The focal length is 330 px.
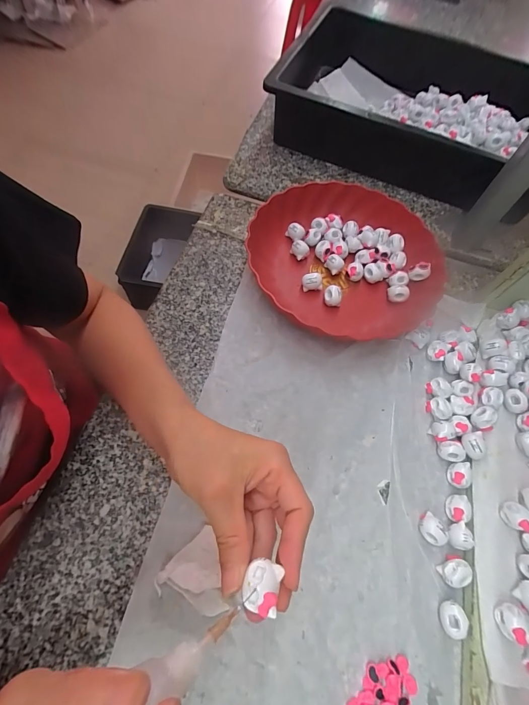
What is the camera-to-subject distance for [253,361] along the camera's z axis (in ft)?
1.285

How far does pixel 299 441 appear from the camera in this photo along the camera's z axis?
35.5 centimetres

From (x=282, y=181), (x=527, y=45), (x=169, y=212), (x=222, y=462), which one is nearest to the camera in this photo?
(x=222, y=462)

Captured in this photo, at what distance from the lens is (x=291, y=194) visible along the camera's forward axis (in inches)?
18.63

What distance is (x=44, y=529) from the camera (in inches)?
11.88

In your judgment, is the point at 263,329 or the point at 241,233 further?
the point at 241,233

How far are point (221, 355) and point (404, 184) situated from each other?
1.418 ft

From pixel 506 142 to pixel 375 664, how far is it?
0.675 m

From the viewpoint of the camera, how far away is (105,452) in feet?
1.097

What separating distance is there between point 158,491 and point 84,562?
8.0 cm

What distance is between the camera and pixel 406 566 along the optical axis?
309 mm

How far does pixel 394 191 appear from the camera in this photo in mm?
552

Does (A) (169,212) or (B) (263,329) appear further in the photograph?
(A) (169,212)

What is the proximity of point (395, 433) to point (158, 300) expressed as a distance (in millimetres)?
322

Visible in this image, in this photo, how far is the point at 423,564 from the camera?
1.029 ft

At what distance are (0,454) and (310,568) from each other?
0.266 m

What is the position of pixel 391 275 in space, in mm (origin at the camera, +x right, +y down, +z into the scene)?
(171, -104, 449)

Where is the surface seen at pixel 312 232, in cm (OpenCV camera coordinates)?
(6.8, -16.9, 46.9)

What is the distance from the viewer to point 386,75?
67.2 centimetres

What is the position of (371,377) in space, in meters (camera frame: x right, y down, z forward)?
(0.128, 0.030, 0.398)

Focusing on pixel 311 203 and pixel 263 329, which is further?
pixel 311 203

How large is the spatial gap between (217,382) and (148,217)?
3.968 ft

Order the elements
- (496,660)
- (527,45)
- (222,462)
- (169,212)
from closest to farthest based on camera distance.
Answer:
(222,462)
(496,660)
(527,45)
(169,212)
